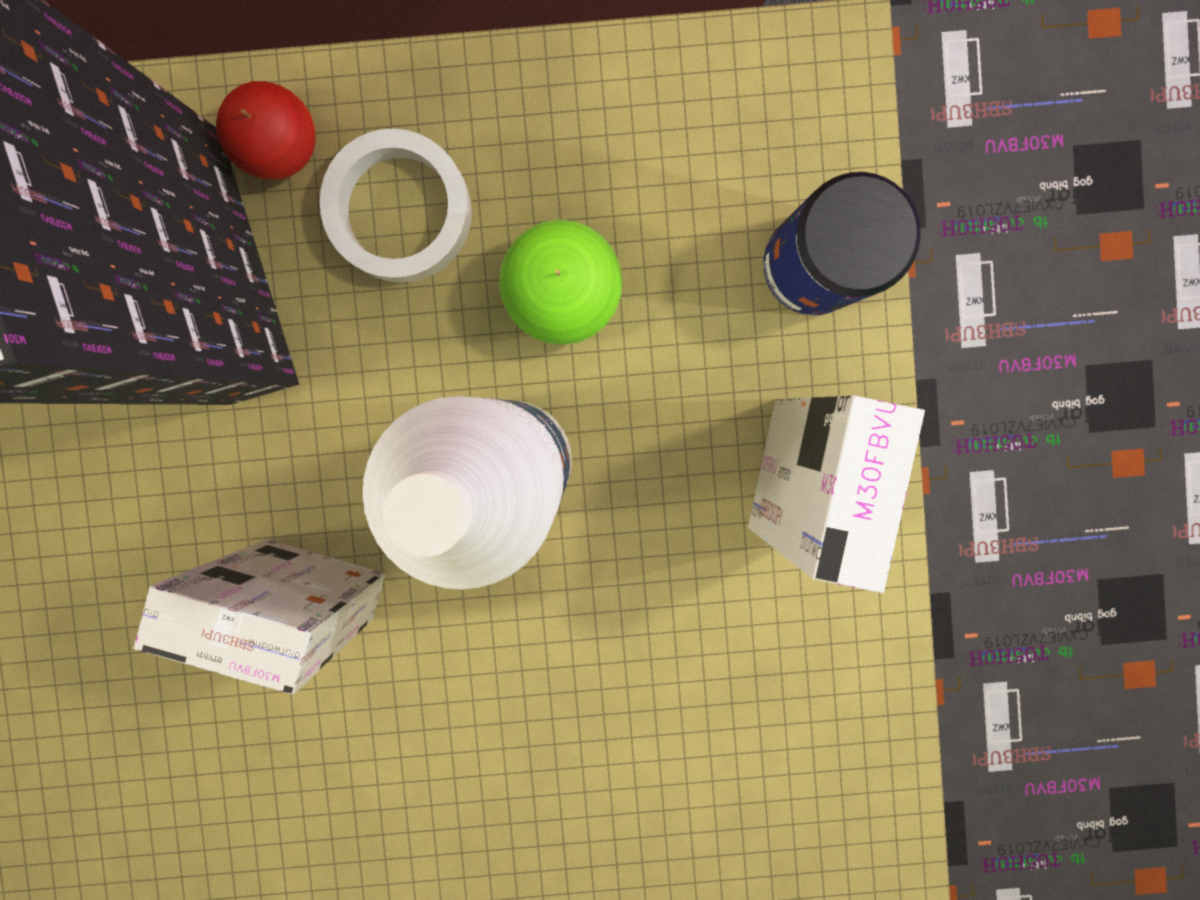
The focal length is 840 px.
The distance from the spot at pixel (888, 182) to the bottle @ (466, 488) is thirty-three centimetres.
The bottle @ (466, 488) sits thirty-two centimetres from the camera.
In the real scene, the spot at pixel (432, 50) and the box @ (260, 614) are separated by forty centimetres, point to point.
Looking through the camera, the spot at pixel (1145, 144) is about one hundred thirty-two centimetres away.
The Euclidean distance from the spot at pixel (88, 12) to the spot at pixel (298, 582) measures seventy-six centimetres.
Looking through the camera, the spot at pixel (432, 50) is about sixty centimetres away.
